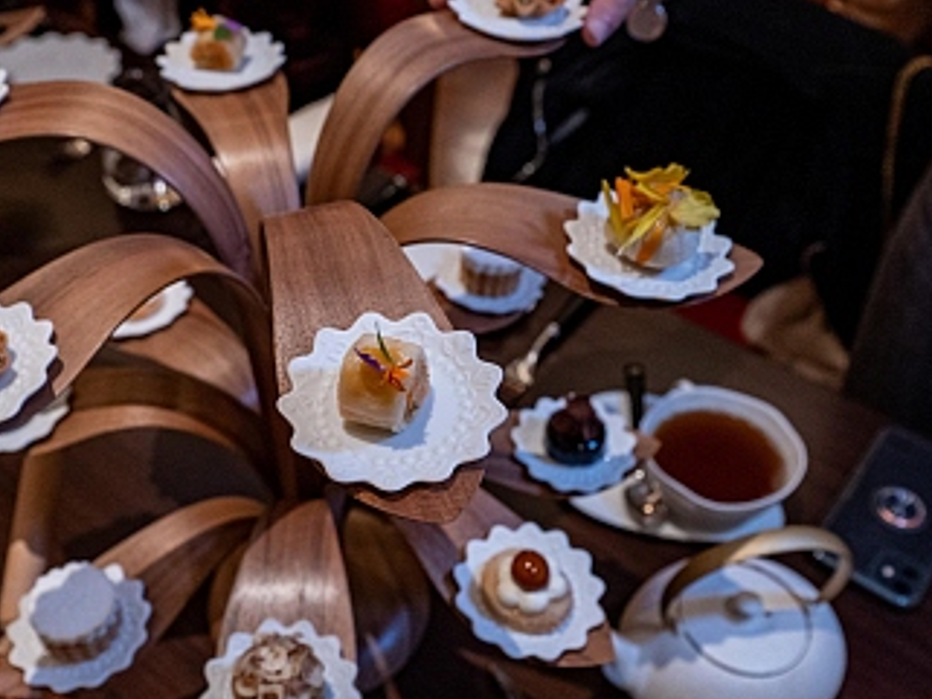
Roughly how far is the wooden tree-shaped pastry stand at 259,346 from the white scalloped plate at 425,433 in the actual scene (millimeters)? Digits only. 167
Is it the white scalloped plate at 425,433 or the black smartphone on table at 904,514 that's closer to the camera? white scalloped plate
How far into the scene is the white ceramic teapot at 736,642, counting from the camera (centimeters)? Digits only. 72.4
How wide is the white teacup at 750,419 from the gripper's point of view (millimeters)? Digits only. 98
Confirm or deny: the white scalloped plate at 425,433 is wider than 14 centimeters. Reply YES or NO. NO
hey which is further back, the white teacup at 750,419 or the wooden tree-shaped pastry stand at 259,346 white teacup
